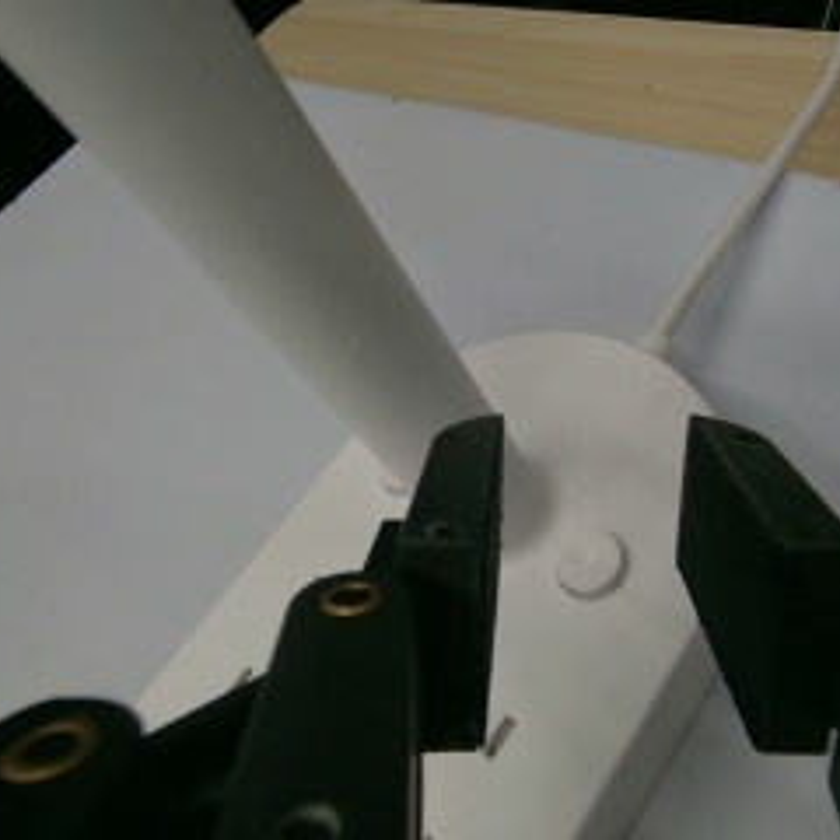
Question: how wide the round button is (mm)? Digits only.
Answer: 13

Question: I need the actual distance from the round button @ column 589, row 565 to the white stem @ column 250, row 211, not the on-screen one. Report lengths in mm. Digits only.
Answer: 92

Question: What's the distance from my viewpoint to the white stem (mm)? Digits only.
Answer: 86

